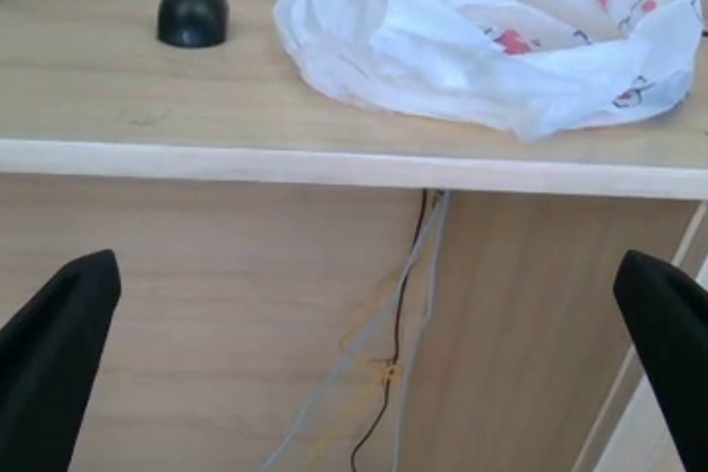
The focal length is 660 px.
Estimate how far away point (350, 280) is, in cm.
99.9
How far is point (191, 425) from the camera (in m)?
1.199
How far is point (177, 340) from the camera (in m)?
1.066
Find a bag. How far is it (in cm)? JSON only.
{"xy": [504, 18], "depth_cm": 56.0}
